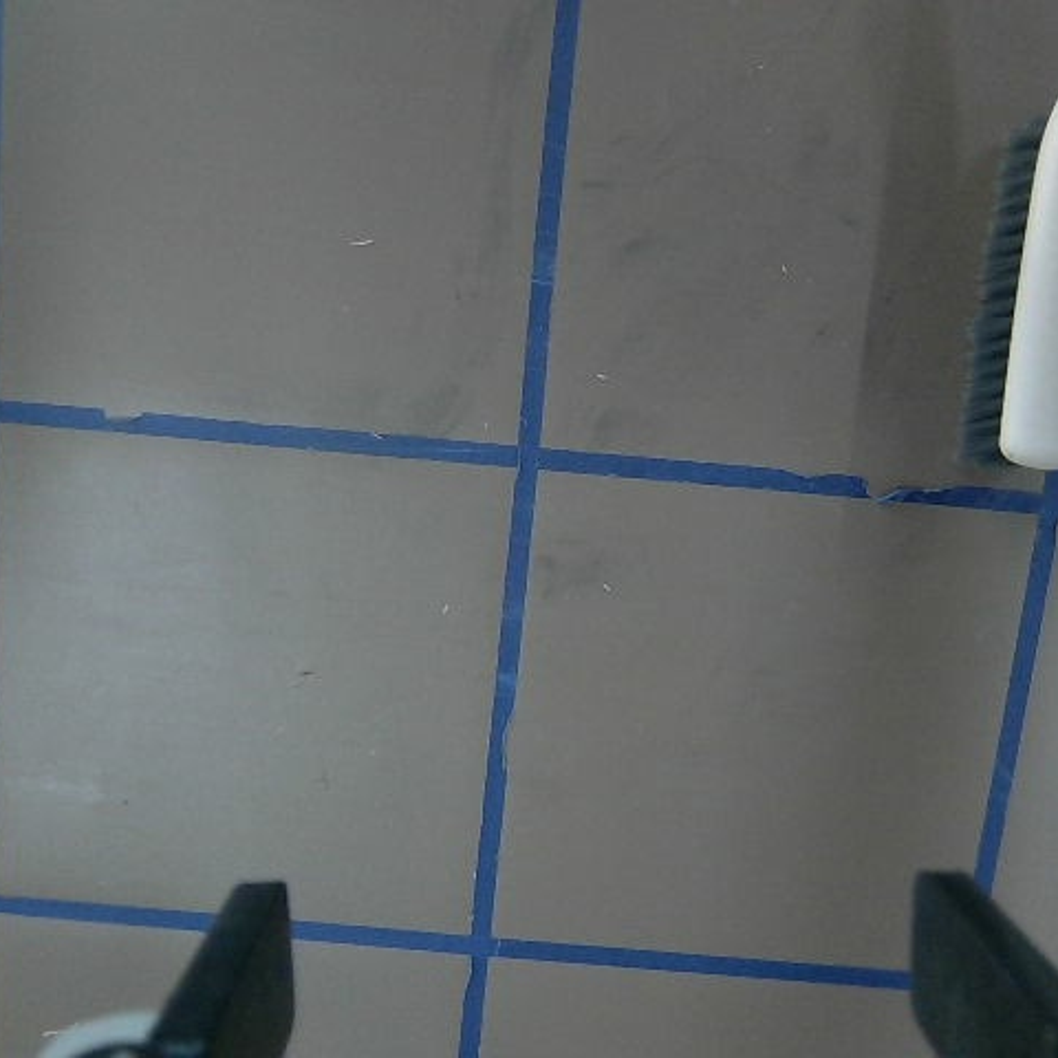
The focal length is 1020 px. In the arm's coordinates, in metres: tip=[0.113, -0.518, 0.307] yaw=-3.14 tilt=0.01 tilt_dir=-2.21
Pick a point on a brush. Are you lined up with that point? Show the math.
Brush: pixel (1041, 331)
Spot straight below the gripper: (547, 594)
Error right in the image ≈ 0.191 m
Error up in the image ≈ 0.110 m
Image right, in the arm's axes = (cos(yaw), sin(yaw)) = (cos(-3.14), sin(-3.14)) = (-1.000, -0.002)
Image up, in the arm's axes = (-sin(yaw), cos(yaw)) = (0.002, -1.000)
Move = error right · image right + error up · image up = 0.191 · (-1.000, -0.002) + 0.110 · (0.002, -1.000) = (-0.191, -0.110) m
Goal = tip + move = (0.113, -0.518) + (-0.191, -0.110) = (-0.078, -0.628) m
Distance to move = √((-0.191)² + (-0.110)²) = 0.220 m
Lined up (within 0.02 m)? 0.220 ≥ 0.02, so no
